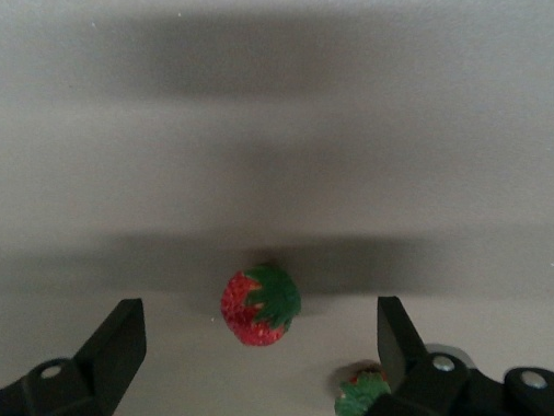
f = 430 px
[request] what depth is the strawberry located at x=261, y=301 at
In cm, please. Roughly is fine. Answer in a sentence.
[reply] Along the camera's viewing axis, the strawberry located at x=261, y=301 is 17 centimeters out.
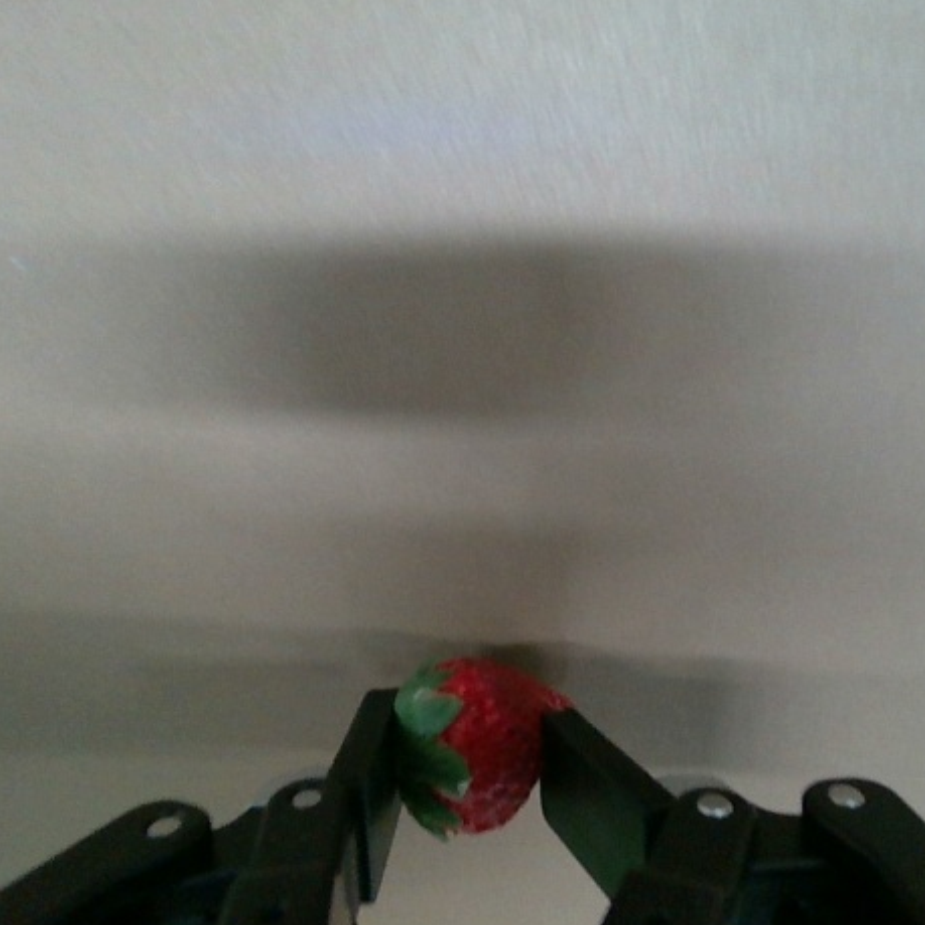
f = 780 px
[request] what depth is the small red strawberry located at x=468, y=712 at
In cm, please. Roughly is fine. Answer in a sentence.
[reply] Along the camera's viewing axis, the small red strawberry located at x=468, y=712 is 13 centimeters out.
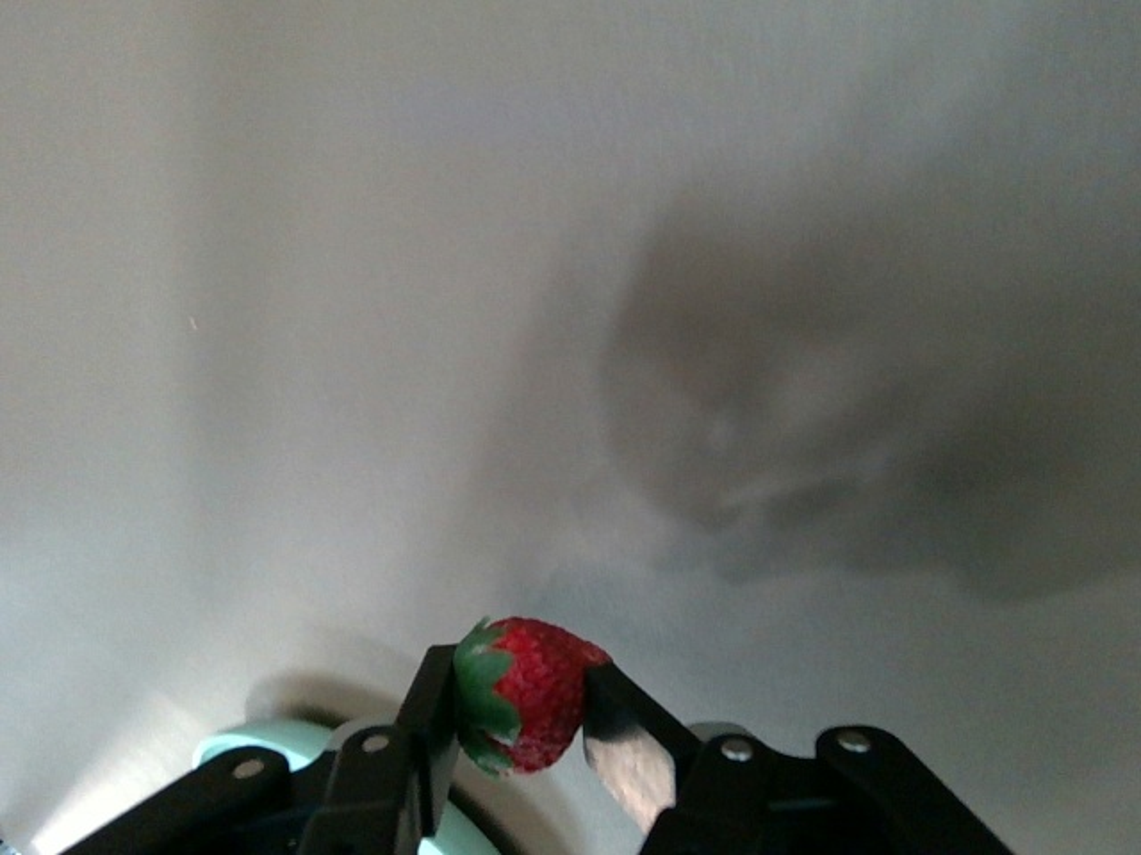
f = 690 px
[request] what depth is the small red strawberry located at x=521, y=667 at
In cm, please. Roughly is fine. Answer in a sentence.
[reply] Along the camera's viewing axis, the small red strawberry located at x=521, y=667 is 13 centimeters out.
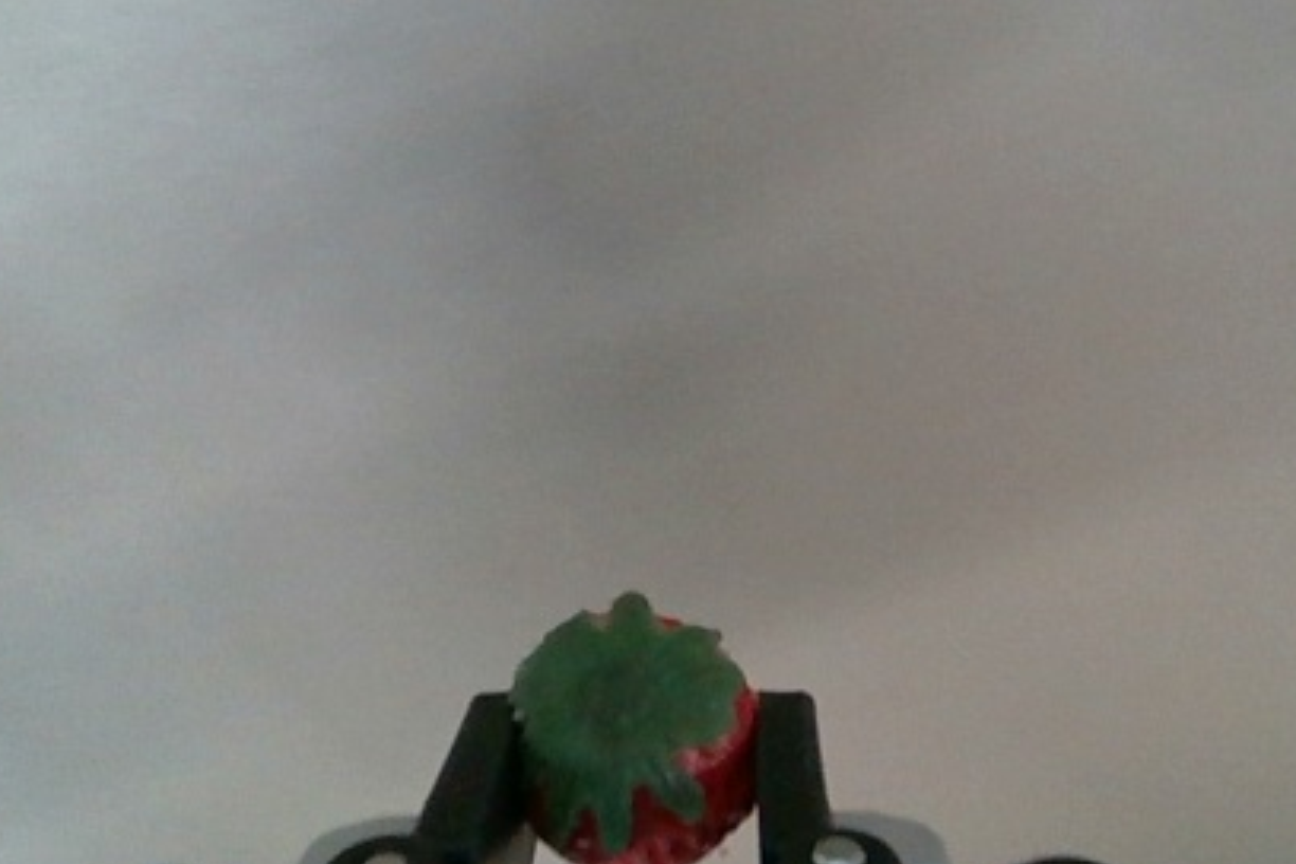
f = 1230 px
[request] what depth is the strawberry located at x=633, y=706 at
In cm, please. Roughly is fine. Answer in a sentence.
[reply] Along the camera's viewing axis, the strawberry located at x=633, y=706 is 14 centimeters out.
